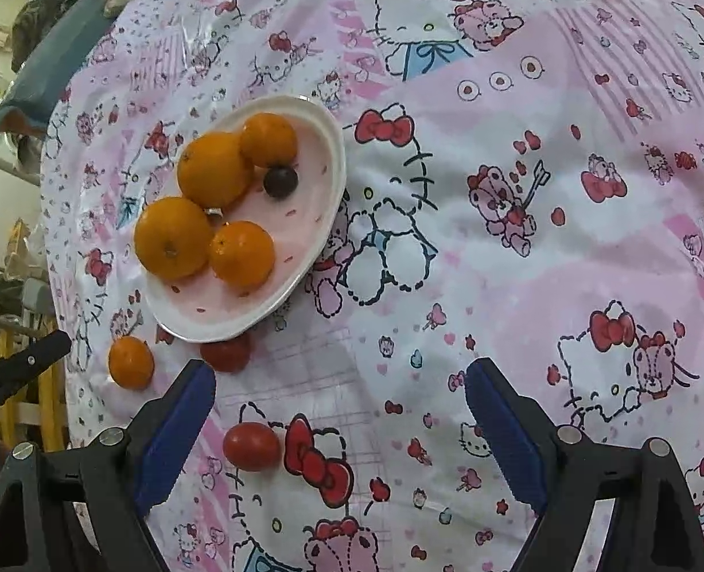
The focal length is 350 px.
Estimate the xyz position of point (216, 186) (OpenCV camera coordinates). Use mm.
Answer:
(-98, -72, 238)

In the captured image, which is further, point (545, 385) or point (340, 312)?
point (340, 312)

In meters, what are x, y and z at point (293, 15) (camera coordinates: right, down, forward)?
(-0.056, -0.265, 0.270)

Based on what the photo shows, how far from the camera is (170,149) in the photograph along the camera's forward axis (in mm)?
312

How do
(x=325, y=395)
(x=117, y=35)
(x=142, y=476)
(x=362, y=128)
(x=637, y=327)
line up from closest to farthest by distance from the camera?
(x=142, y=476) → (x=637, y=327) → (x=325, y=395) → (x=362, y=128) → (x=117, y=35)

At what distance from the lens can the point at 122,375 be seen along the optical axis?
23.8 cm

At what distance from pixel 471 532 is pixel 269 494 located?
0.408ft

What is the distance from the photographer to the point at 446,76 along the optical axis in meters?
0.196

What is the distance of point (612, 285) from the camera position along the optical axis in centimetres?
13.8

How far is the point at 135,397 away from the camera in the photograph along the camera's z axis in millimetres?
256

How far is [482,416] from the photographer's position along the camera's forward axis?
0.097 m

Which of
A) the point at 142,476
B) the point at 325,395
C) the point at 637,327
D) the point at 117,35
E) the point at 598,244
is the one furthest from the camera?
the point at 117,35

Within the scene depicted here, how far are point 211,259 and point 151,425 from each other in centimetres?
15.9

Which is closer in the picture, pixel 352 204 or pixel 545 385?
pixel 545 385

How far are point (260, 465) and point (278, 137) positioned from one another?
21.4 centimetres

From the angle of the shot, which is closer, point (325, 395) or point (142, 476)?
point (142, 476)

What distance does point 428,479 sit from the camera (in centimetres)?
15.6

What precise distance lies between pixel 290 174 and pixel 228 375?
14.7 centimetres

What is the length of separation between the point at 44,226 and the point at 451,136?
0.540m

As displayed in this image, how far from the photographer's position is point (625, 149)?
14.5cm

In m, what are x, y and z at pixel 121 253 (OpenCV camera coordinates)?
(-0.231, -0.030, 0.301)

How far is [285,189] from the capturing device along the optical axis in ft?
0.789

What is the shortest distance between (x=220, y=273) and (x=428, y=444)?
160 millimetres
